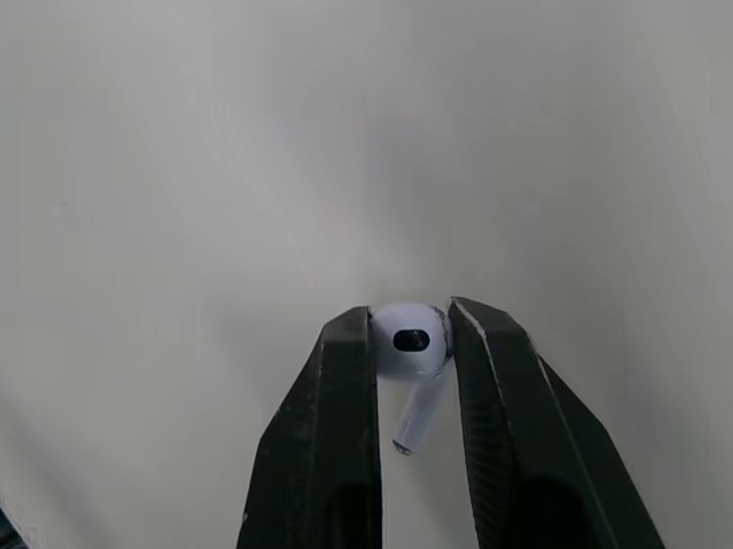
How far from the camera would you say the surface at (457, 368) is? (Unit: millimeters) The depth is 92 mm.
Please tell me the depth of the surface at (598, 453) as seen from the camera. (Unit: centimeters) 6.3 cm, roughly.
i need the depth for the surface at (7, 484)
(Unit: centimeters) 12.9 cm.
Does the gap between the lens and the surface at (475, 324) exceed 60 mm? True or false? True.
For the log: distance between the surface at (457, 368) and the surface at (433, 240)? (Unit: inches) Estimated: 1.2 in.
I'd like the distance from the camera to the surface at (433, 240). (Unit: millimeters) Its depth is about 109 mm.
